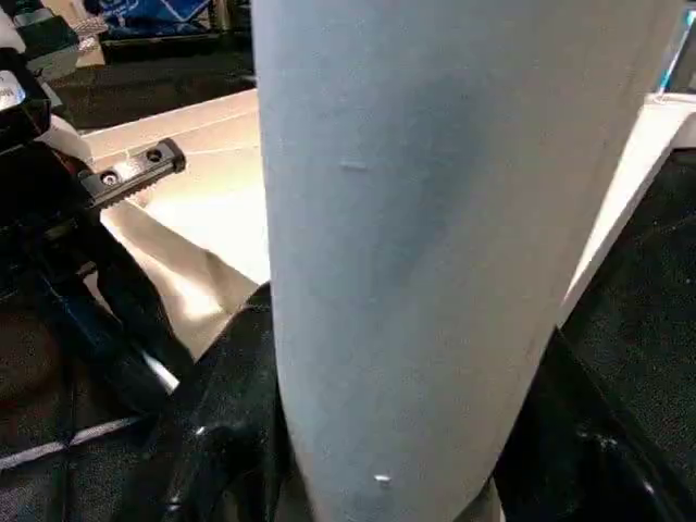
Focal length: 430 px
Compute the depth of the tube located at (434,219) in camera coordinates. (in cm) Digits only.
5.2
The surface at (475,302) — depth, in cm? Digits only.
5.7
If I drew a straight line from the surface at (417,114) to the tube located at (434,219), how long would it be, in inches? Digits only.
0.5
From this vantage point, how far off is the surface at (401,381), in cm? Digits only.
6.3
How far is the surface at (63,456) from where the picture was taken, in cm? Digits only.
15.1
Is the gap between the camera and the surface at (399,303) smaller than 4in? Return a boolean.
true
